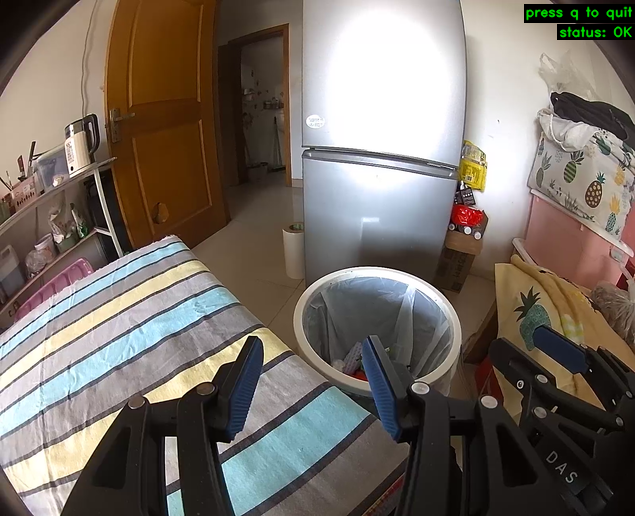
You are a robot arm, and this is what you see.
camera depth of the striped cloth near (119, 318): 26.2 centimetres
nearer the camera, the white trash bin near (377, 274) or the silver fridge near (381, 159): the white trash bin
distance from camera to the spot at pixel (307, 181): 74.5 centimetres
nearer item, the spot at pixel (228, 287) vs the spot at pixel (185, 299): the spot at pixel (185, 299)
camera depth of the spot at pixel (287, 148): 237.6 centimetres
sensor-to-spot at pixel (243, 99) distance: 263.2 centimetres
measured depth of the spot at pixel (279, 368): 21.9 centimetres
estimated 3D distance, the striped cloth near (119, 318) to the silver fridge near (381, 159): 70.6 centimetres
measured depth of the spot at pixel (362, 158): 63.7 centimetres
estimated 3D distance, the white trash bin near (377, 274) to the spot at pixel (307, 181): 46.2 centimetres
